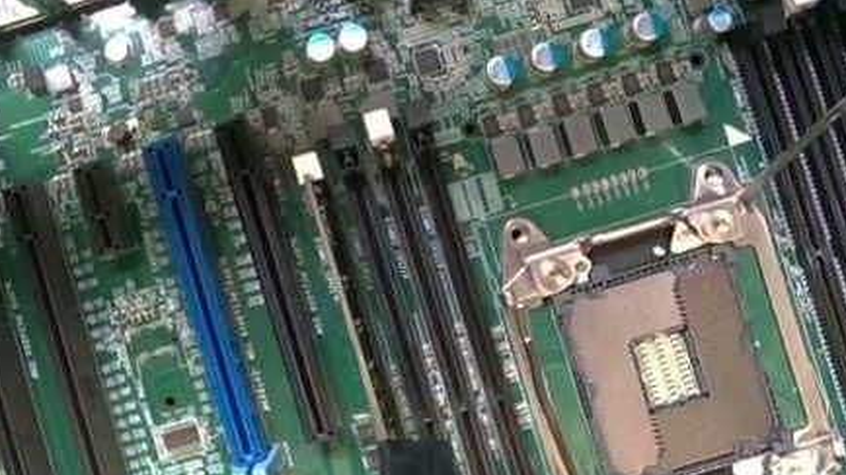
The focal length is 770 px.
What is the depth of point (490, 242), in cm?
21.5
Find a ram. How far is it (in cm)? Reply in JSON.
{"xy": [351, 324], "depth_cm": 21.0}
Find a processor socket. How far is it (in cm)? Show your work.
Position in the image: (673, 376)
Edges: (531, 416), (806, 337)
Span in the image = √((806 − 531)² + (416 − 337)²) = 286 px
True span ≈ 8.0 cm
Depth = focal length × true span / span in the image = 770 × 8.0 / 286 = 21.5 cm
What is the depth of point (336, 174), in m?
0.214
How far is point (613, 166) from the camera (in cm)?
21.4
